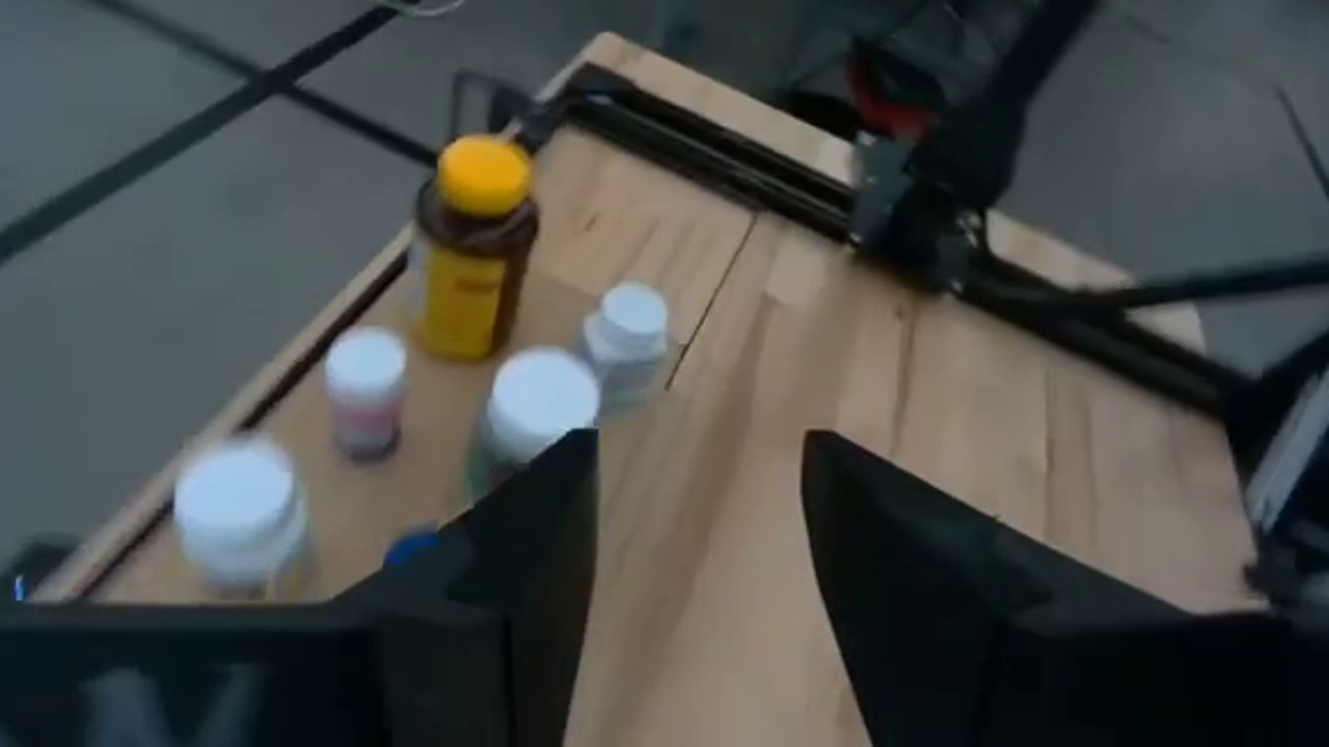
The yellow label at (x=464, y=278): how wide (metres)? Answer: It measures about 0.044 metres.
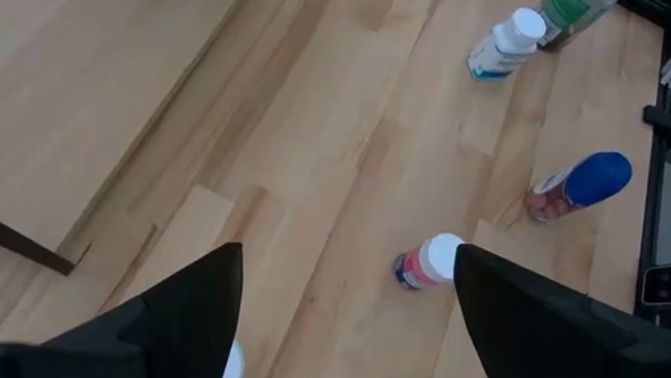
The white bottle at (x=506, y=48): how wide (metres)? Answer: It measures about 0.049 metres.
